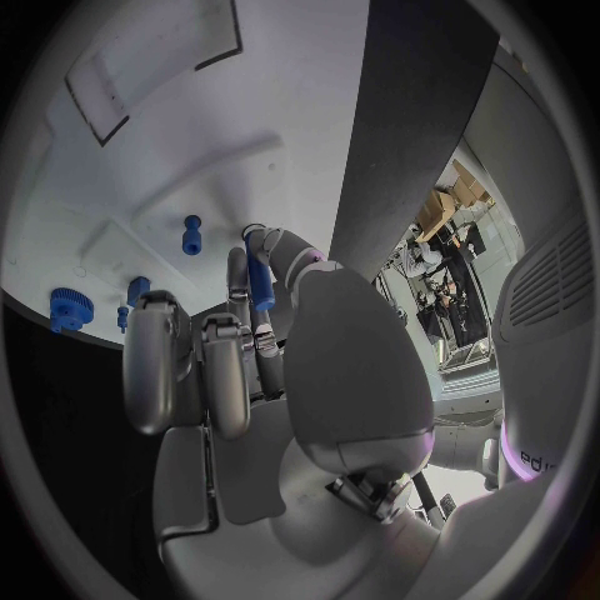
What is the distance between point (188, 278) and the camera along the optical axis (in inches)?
5.86

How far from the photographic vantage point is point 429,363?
2252 mm

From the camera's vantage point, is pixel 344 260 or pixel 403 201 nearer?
pixel 403 201

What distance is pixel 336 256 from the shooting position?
24.3cm

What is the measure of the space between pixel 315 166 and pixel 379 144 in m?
0.060

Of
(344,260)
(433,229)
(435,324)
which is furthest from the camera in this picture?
(435,324)

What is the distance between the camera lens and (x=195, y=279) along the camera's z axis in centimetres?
15.5

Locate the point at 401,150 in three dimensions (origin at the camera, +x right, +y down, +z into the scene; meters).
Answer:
(0.097, -0.110, 0.113)

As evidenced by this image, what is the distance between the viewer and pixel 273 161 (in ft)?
0.298

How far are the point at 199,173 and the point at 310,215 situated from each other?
0.326 ft

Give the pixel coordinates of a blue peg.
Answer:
[260, 283]

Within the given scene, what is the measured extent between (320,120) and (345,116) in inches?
0.70

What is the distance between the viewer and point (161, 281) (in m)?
0.135

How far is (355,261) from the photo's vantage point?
11.01 inches

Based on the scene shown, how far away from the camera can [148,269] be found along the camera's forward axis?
11.4 centimetres

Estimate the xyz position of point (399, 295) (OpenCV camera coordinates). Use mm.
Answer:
(1685, -51, 2437)

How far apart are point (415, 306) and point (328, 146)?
118.69 inches

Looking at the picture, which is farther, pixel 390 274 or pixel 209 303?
pixel 390 274
